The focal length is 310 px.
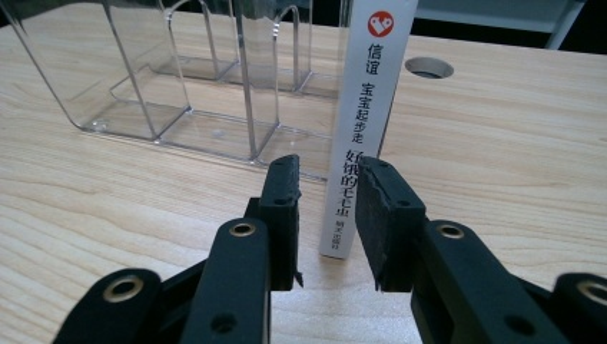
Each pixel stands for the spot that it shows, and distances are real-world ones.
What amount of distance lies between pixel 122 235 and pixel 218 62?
0.188 metres

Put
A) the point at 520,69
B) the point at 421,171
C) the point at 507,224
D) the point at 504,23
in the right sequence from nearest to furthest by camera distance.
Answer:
the point at 507,224 < the point at 421,171 < the point at 520,69 < the point at 504,23

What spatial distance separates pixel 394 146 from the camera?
0.769 ft

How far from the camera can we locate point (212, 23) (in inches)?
10.95

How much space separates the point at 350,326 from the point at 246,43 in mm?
151

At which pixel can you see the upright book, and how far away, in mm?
(362, 122), 100 mm

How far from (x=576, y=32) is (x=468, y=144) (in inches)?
68.17

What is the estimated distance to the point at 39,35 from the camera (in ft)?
0.686

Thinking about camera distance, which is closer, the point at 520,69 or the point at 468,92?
the point at 468,92

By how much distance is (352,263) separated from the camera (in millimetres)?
167

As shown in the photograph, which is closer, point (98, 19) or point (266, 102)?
point (266, 102)

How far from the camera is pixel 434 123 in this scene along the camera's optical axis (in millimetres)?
254

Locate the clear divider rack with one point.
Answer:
(179, 79)

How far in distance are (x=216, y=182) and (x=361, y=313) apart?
12.2 cm

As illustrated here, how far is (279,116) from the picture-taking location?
10.38 inches

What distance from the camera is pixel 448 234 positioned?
0.235ft

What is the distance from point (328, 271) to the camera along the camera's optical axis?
0.163m

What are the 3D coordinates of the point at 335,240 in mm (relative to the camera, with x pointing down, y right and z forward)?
(35, 17, 160)

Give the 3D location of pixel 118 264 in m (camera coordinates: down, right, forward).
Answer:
(0.050, -0.100, 0.167)
